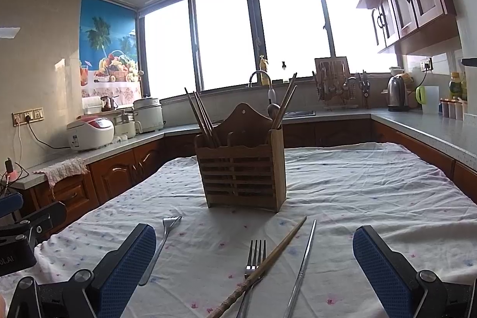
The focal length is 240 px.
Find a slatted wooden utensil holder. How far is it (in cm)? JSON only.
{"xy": [244, 173], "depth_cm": 40.0}
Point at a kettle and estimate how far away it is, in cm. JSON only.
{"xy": [396, 89], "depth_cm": 125.2}
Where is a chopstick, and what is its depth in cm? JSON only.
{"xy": [274, 255], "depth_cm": 27.2}
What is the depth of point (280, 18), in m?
1.95
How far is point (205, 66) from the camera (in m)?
2.25
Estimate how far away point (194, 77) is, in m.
2.28
